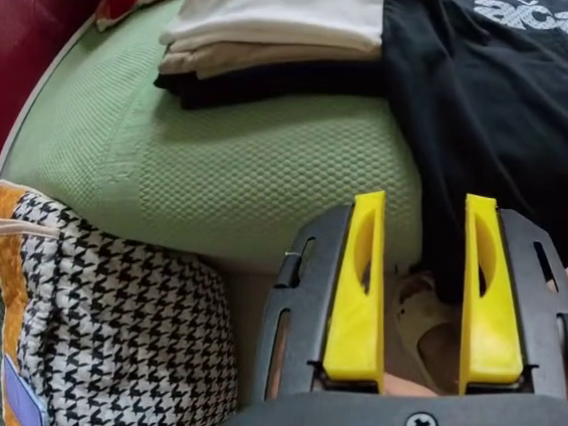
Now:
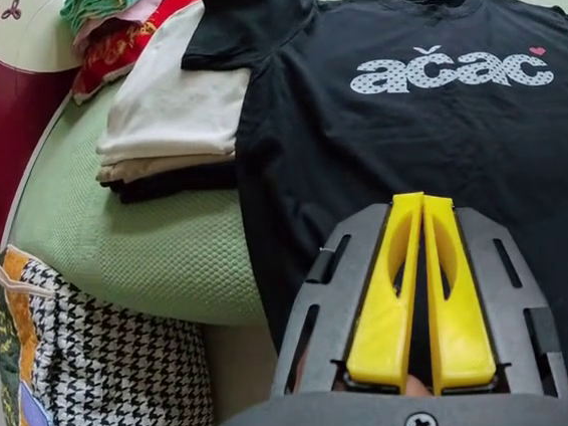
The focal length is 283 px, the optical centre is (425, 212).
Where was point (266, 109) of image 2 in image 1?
[411, 16]
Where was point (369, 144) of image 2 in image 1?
[514, 71]
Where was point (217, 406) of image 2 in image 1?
[241, 380]
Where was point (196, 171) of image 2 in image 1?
[316, 66]
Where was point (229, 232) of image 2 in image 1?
[364, 137]
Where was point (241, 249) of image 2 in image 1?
[382, 156]
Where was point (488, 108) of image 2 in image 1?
out of view
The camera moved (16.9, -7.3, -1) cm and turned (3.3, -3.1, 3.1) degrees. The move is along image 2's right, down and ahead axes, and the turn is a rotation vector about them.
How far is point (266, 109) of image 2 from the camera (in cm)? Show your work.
In image 1: (411, 16)
Lens distortion: too large to triangulate
Depth ≈ 27.9 cm
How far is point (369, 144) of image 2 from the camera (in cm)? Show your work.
In image 1: (514, 71)
Lens distortion: too large to triangulate
Depth ≈ 30.2 cm
